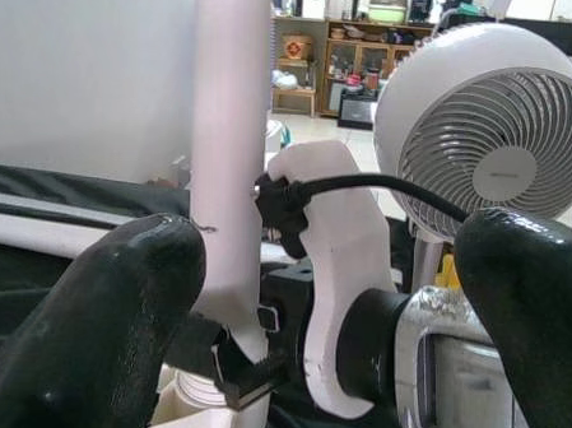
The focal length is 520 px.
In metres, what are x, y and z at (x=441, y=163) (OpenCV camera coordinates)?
(0.150, -0.047, 0.480)

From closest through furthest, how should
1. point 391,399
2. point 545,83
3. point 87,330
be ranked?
point 87,330
point 391,399
point 545,83

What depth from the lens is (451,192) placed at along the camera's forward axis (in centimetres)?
47.5

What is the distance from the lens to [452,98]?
0.437 meters

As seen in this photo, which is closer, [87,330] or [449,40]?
[87,330]

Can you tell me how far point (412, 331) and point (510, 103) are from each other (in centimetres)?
31.9

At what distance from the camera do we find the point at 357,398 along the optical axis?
0.711 feet

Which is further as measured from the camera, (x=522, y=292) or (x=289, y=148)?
(x=289, y=148)

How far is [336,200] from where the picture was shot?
8.20 inches

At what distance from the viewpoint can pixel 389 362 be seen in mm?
196

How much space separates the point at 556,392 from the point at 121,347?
0.059m

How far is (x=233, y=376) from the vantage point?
0.224 meters

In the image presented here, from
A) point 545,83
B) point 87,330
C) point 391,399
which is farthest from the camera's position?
point 545,83

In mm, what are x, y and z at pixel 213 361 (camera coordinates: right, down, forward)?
(-31, 65, 223)

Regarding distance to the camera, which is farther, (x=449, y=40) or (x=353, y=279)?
(x=449, y=40)

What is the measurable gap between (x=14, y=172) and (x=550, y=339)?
0.672 meters

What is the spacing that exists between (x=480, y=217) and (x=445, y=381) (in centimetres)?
10.9

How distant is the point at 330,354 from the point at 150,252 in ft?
0.479

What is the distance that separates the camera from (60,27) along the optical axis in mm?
801

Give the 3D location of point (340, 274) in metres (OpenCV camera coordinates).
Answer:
(0.023, 0.025, 0.209)

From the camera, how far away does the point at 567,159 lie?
0.451 m

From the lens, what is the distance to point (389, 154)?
0.478 m

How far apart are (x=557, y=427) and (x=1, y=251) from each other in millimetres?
455
